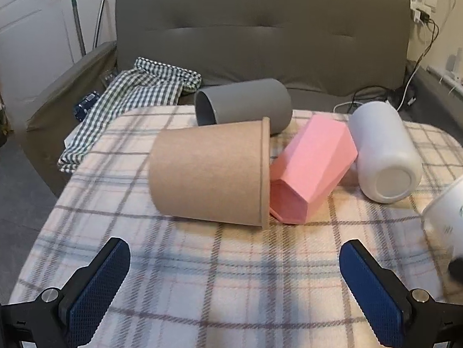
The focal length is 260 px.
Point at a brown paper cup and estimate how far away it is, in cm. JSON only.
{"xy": [209, 173], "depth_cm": 17.3}
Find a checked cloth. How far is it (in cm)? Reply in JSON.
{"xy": [225, 324], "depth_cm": 15.3}
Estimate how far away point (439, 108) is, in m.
0.633
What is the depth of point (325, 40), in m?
0.791
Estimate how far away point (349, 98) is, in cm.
85.7
